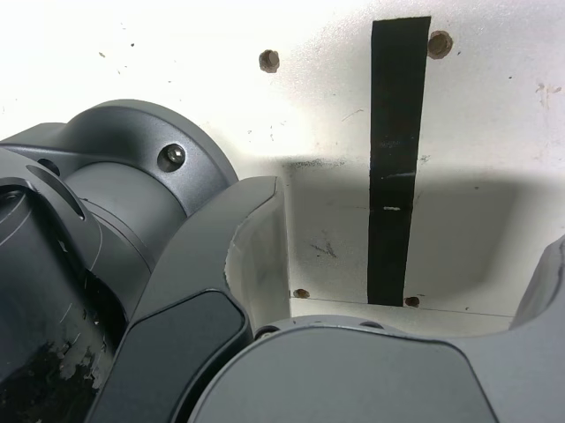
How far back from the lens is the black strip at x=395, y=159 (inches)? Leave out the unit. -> 6.0
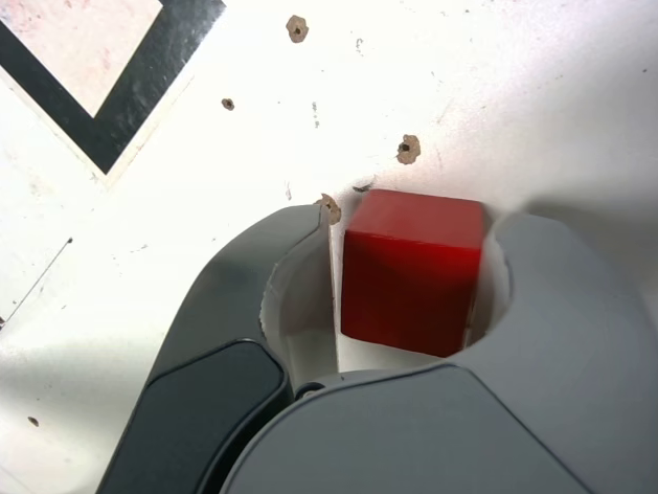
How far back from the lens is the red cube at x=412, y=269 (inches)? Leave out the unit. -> 4.6
